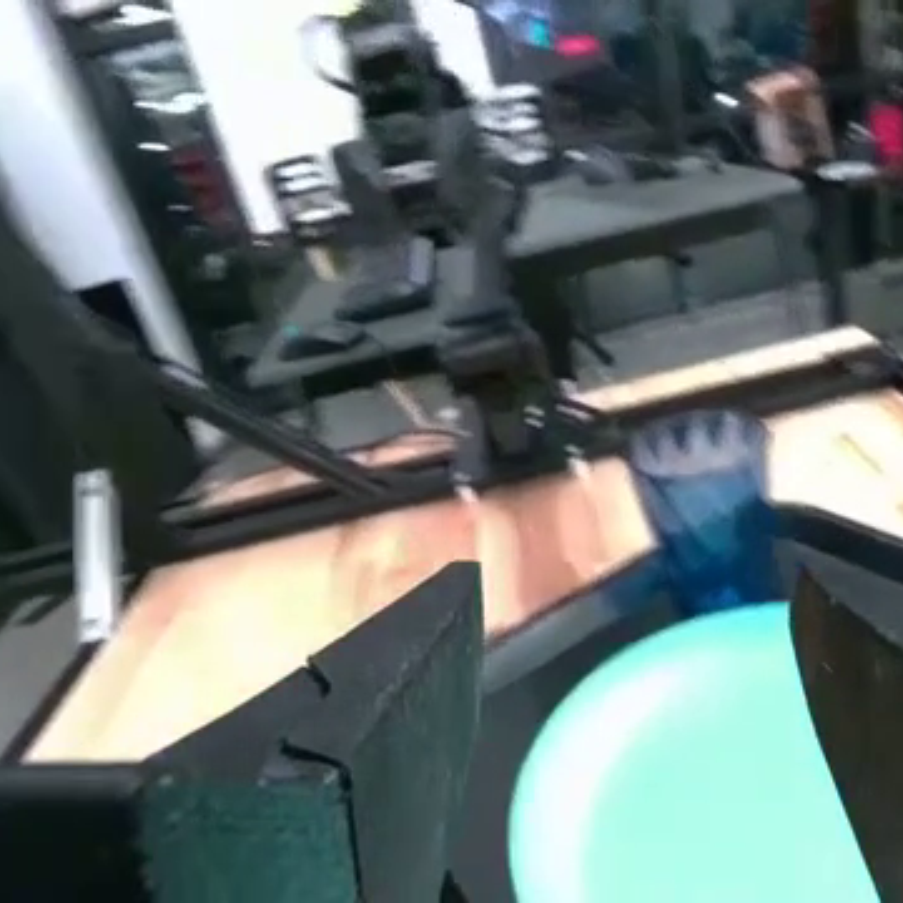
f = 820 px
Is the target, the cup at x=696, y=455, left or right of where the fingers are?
Going by the photo, right.
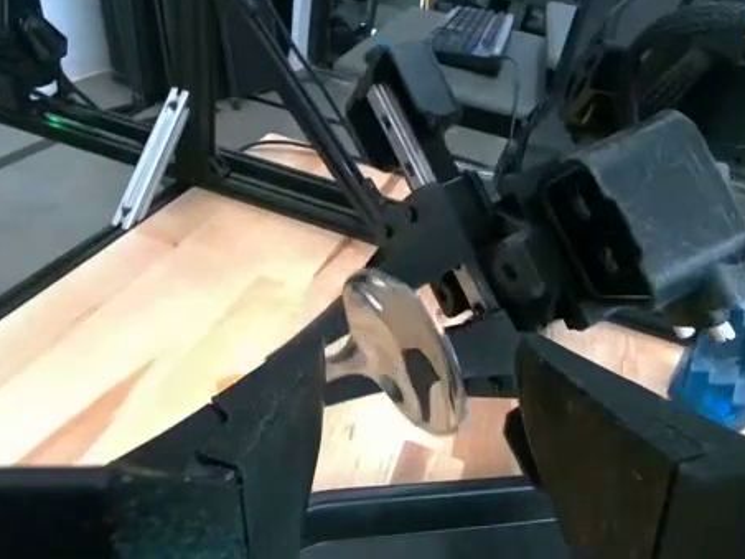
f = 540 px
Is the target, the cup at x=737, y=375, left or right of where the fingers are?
Going by the photo, right.
